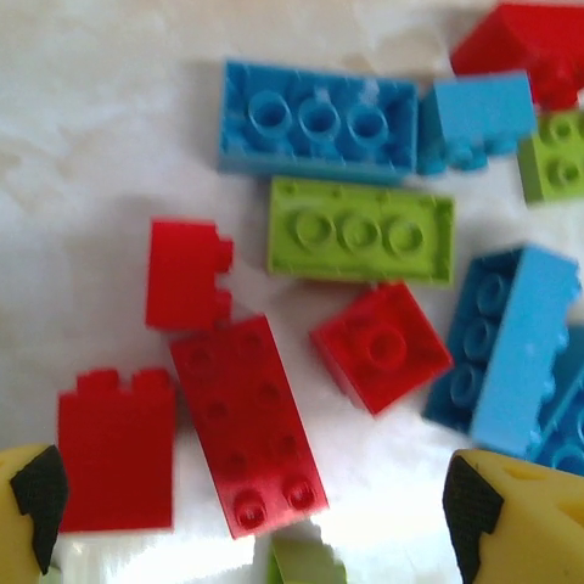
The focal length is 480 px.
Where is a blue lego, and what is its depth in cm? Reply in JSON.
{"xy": [295, 122], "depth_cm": 15.5}
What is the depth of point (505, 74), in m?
0.165
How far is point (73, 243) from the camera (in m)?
0.164
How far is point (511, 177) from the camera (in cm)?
18.2
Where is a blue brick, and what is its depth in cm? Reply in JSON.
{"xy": [507, 331], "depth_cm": 14.5}
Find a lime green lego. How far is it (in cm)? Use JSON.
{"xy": [332, 230], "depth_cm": 16.0}
